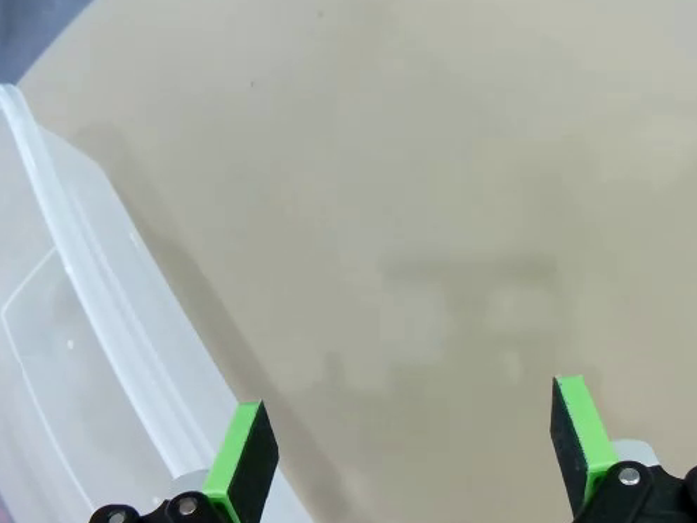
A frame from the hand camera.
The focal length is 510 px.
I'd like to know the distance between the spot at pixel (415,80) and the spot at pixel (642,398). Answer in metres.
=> 0.203 m
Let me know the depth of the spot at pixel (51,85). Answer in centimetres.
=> 32.5 cm
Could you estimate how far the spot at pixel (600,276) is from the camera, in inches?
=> 9.0 in
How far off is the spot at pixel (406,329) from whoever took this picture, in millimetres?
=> 248 mm
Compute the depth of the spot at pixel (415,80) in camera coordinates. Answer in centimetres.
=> 26.0 cm
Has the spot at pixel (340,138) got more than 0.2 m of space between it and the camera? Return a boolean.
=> true
